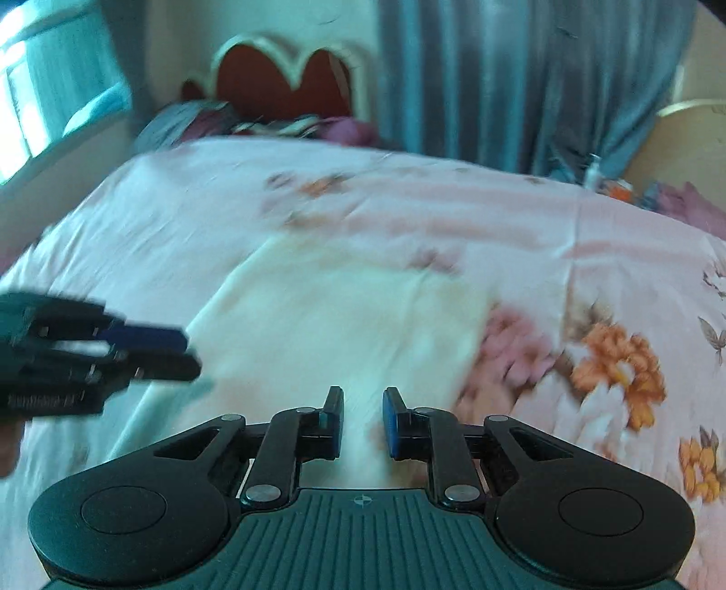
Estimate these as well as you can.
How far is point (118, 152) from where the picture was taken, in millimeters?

1529

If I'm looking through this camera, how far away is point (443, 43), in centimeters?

101.7

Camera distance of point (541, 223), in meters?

0.310

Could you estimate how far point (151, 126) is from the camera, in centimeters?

144.4

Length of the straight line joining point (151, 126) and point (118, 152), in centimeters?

33.3

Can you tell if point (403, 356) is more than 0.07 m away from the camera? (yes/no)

yes

